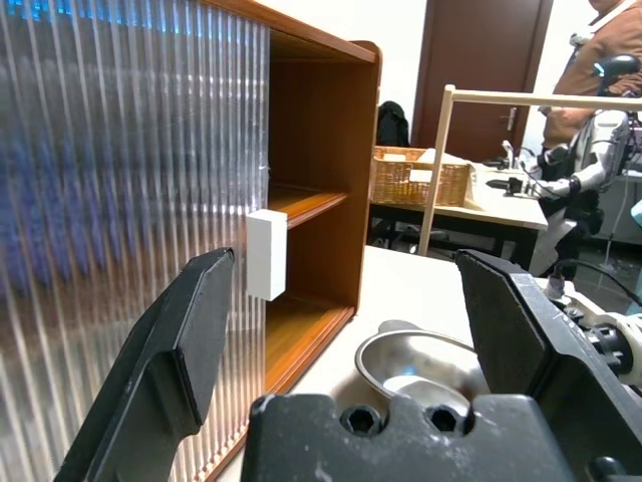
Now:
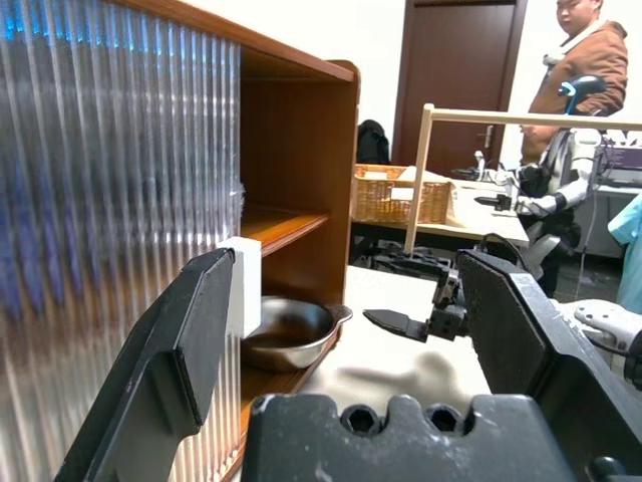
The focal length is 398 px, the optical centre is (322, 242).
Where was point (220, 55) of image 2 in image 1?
[250, 38]
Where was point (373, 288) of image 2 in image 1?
[390, 268]
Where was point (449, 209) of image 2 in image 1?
[468, 191]
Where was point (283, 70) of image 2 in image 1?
[307, 51]
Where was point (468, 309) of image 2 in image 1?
on the gripper
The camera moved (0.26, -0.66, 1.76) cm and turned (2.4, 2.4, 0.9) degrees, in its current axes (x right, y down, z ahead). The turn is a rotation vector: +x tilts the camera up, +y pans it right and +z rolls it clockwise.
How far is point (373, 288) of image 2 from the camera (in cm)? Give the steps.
Match in image 1: (390, 268)
Lens distortion: small
Without the rotation = (390, 268) rotated by (-2.4, -2.4, -0.9) degrees = (374, 284)
Shift in y = 284 - 288 = -4 px, too small to triangulate
Depth by eye ≈ 70.1 cm
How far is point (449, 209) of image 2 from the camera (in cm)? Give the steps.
Match in image 1: (468, 191)
Lens distortion: small
Without the rotation = (468, 191) rotated by (-2.4, -2.4, -0.9) degrees = (448, 206)
Shift in y = 206 - 209 = -3 px, too small to triangulate
Depth by eye ≈ 108.0 cm
